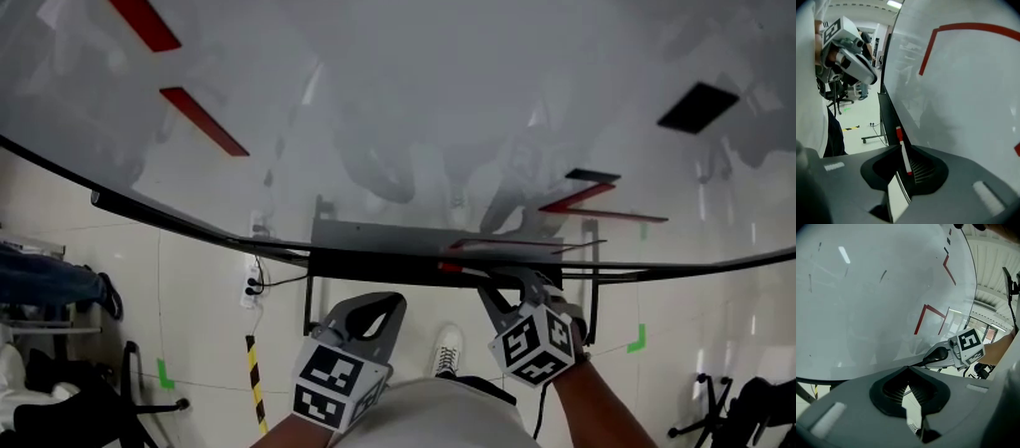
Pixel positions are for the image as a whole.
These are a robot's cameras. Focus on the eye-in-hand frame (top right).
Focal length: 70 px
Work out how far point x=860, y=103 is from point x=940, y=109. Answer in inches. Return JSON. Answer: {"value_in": 60.5}
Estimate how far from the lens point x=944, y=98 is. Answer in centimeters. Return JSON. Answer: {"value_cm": 6.8}
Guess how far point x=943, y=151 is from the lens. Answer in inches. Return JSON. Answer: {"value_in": 2.8}
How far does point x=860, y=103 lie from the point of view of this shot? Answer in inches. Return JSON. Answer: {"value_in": 46.9}
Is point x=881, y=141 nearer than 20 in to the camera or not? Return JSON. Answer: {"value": false}
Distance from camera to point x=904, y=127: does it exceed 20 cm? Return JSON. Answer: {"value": false}
